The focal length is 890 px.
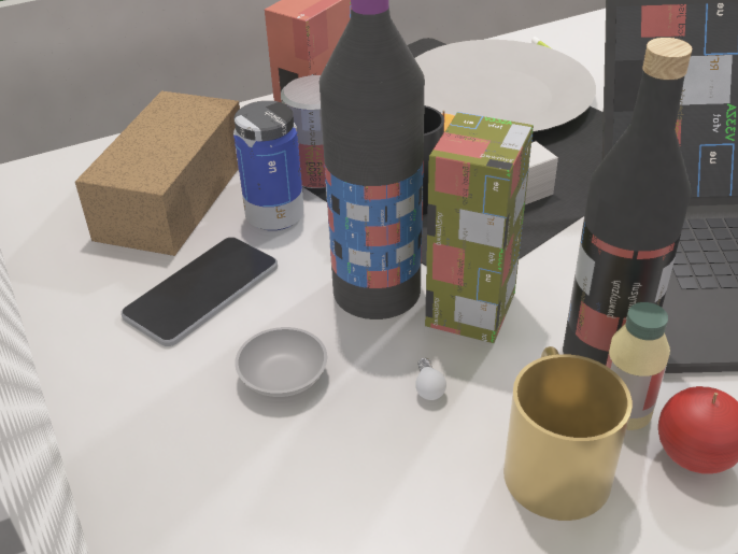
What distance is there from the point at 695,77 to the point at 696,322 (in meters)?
0.28

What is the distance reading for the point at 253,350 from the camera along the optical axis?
810 millimetres

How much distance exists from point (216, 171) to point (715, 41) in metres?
0.55

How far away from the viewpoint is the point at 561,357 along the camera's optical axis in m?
0.68

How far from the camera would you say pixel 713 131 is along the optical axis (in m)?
0.95

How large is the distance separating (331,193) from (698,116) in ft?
1.39

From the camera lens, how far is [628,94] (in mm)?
943

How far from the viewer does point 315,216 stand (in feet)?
3.25

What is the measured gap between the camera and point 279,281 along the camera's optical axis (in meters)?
0.91

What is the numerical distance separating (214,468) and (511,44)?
0.79 m

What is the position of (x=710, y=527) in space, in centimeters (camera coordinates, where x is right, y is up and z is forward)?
(25.8, -18.9, 67.4)

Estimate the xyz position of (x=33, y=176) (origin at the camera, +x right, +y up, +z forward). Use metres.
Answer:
(-0.403, 0.120, 1.065)

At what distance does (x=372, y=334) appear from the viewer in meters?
0.84

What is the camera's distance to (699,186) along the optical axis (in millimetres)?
963

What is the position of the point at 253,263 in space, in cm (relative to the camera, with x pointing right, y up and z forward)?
(-11.9, 1.4, 91.6)

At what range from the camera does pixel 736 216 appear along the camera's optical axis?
37.42 inches

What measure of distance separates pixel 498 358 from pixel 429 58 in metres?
0.56

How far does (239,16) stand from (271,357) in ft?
2.15
